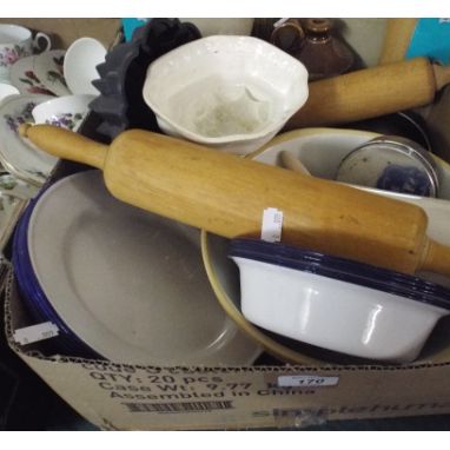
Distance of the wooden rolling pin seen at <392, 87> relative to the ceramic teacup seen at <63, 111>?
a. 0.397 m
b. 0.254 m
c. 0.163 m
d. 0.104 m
a
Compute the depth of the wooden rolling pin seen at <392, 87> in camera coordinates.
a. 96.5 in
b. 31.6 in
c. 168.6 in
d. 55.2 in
b
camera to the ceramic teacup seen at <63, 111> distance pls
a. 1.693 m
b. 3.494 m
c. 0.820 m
c
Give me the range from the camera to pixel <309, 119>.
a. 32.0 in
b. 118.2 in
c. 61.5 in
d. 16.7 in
a
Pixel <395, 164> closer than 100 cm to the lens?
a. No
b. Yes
b
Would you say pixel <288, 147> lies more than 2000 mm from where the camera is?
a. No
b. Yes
a
